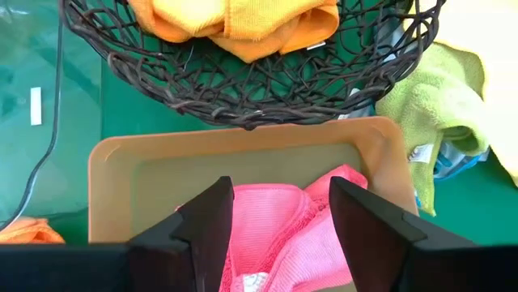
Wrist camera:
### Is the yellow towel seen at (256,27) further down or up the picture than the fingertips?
The yellow towel seen at (256,27) is further up in the picture.

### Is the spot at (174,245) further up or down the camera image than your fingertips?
In the camera image, the spot at (174,245) appears further down.

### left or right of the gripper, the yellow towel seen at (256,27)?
Left.

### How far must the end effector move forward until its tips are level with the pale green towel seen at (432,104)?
It's 12.2 cm.

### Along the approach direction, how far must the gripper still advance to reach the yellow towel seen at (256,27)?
About 15.6 cm along the axis.

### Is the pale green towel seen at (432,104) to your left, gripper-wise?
no

